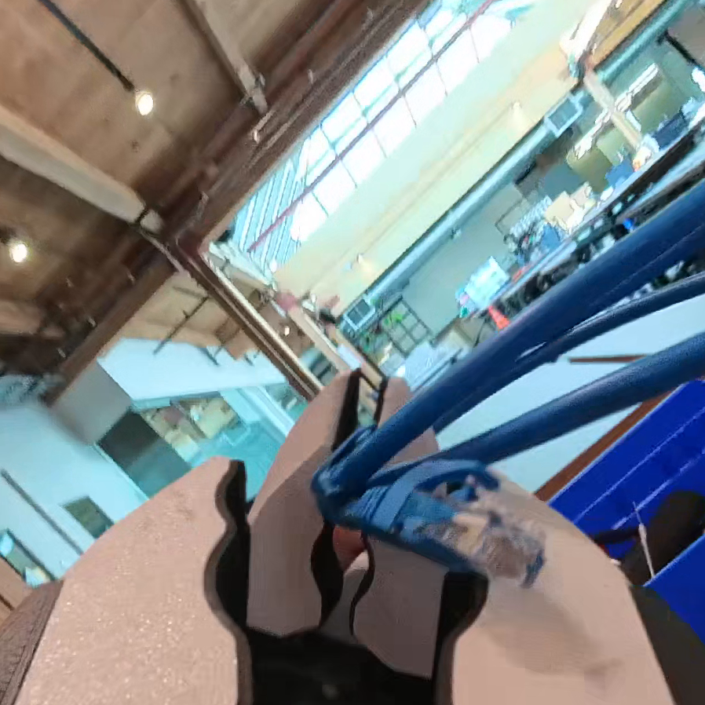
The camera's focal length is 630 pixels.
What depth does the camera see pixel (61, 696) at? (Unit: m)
Approx. 0.066 meters.

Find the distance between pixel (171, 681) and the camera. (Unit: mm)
Approx. 69 millimeters.

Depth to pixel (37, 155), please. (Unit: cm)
Approx. 385.2 centimeters.

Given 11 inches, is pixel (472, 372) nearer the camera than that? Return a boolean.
True

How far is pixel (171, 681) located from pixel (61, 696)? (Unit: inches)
Approx. 0.5 inches.

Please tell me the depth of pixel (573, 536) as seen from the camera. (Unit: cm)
Approx. 9.9 centimeters.

